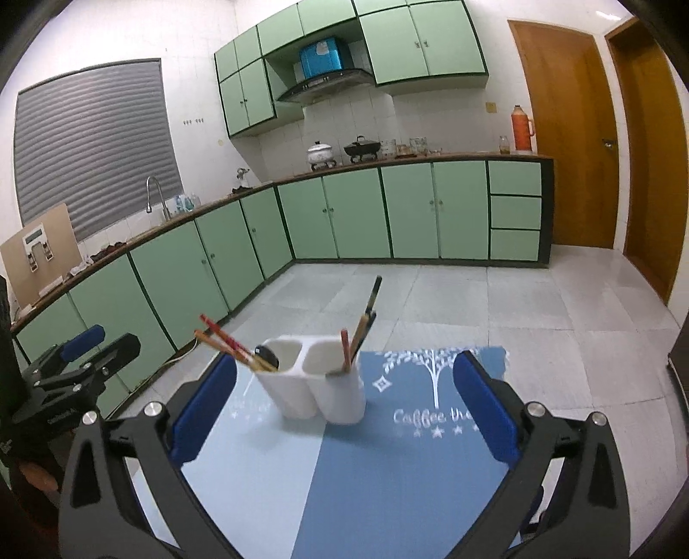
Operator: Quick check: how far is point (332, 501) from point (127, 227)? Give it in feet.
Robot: 6.8ft
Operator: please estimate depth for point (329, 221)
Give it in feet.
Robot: 6.8ft
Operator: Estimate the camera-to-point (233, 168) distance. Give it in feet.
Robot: 7.5ft
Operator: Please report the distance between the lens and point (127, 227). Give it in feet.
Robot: 4.6ft
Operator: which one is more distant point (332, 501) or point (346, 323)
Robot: point (346, 323)
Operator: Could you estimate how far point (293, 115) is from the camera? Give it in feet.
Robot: 6.8ft
